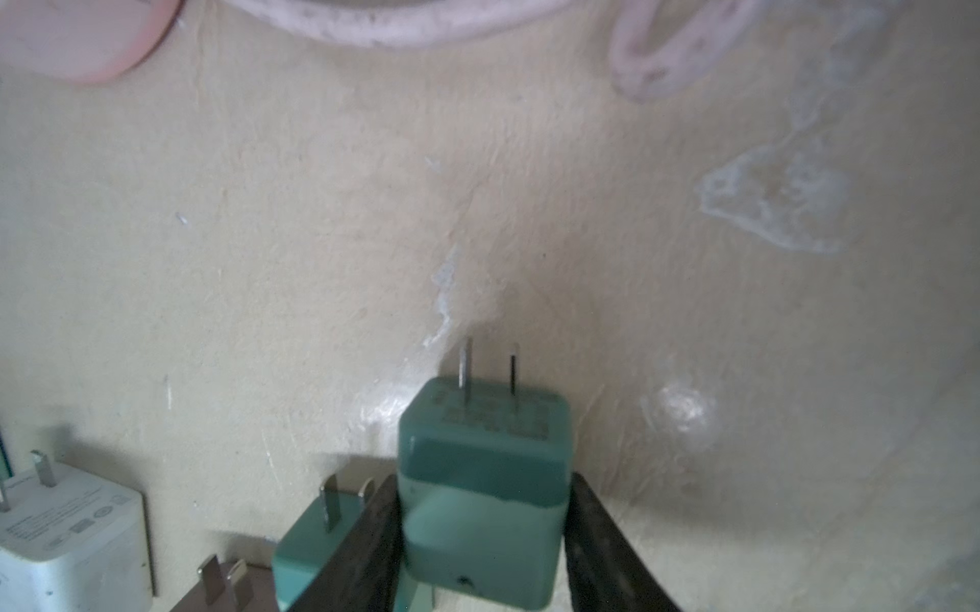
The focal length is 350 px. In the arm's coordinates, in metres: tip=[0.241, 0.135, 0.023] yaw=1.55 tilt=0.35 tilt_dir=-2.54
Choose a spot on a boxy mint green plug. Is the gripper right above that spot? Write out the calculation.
Boxy mint green plug: pixel (485, 436)
Going straight down, the gripper lands at: (486, 499)
Offset right in the picture ≈ 0.002 m
Offset up in the picture ≈ 0.025 m
Picture right, in the arm's axes = (cos(yaw), sin(yaw)) = (cos(1.55), sin(1.55)) = (0.021, 1.000)
Picture up, in the arm's axes = (-sin(yaw), cos(yaw)) = (-1.000, 0.021)
Move = offset right · picture right + offset up · picture up = 0.002 · (0.021, 1.000) + 0.025 · (-1.000, 0.021) = (-0.025, 0.003) m
New position = tip + move = (0.241, 0.135) + (-0.025, 0.003) = (0.216, 0.138) m
Length of the move = √((-0.025)² + 0.003²) = 0.025 m
Lined up (within 0.02 m)? 0.025 ≥ 0.02, so no
